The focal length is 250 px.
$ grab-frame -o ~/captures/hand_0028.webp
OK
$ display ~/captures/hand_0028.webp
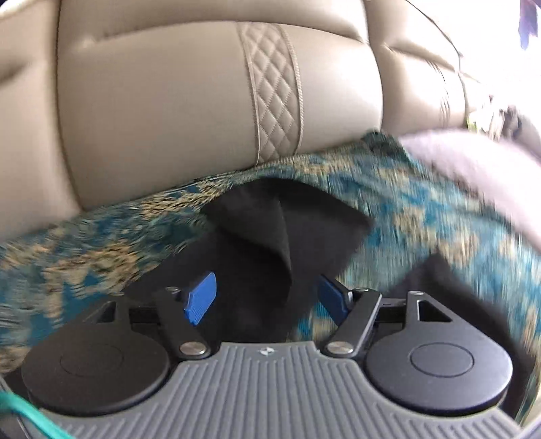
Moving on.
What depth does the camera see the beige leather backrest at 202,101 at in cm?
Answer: 31.0
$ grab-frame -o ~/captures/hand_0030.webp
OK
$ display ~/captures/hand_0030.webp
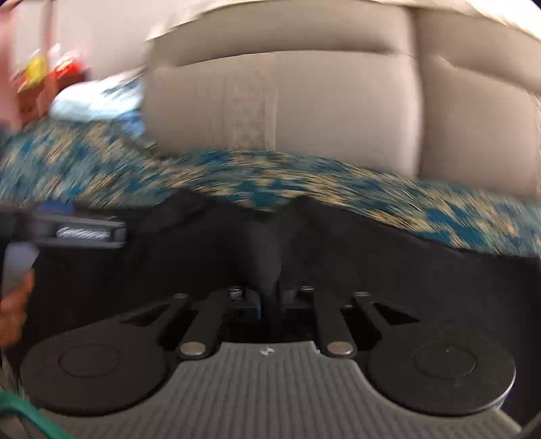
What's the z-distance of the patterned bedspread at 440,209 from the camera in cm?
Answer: 25.9
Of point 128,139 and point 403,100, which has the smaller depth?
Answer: point 403,100
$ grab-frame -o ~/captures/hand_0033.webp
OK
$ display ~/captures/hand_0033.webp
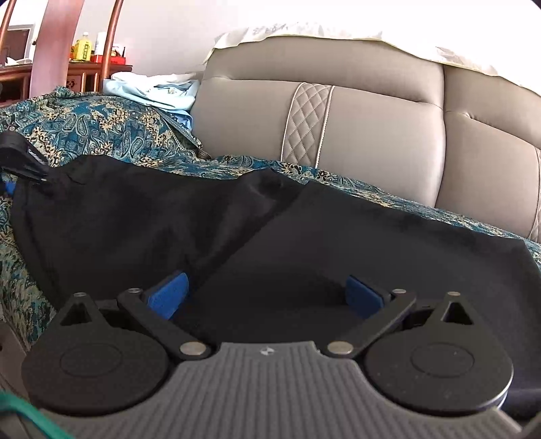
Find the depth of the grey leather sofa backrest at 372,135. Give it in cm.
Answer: 50.1
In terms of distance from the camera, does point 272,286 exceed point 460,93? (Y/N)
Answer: N
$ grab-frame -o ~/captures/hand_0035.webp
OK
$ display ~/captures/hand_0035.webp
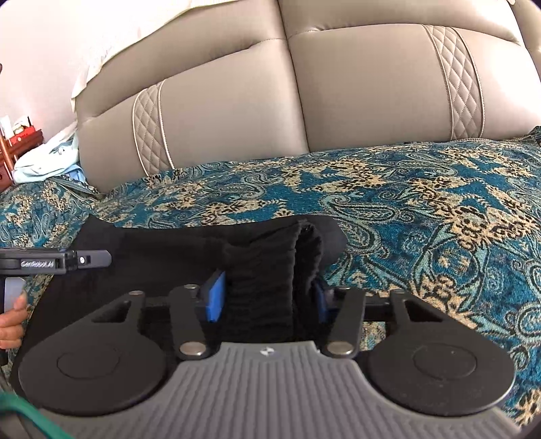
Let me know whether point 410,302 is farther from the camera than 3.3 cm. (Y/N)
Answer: Y
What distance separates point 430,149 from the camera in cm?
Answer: 31.9
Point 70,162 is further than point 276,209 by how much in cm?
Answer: 33.9
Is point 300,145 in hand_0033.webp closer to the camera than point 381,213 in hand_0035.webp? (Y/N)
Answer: N
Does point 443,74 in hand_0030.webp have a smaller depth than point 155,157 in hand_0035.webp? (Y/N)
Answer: Y
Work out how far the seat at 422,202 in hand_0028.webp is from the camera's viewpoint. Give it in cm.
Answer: 31.4
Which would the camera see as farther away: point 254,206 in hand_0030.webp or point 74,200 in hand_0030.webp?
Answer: point 74,200 in hand_0030.webp
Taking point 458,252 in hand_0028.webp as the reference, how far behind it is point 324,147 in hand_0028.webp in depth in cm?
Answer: 20.4
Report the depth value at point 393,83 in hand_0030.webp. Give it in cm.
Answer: 39.0
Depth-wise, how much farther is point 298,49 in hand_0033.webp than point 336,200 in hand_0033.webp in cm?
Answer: 31.8
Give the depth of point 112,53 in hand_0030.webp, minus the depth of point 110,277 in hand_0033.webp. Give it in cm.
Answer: 72.8
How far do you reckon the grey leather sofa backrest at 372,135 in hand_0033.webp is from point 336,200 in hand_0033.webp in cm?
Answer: 34.3
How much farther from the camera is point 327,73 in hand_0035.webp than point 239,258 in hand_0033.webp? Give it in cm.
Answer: 24.6
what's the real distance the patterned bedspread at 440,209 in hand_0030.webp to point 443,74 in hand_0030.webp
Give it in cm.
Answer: 33.2
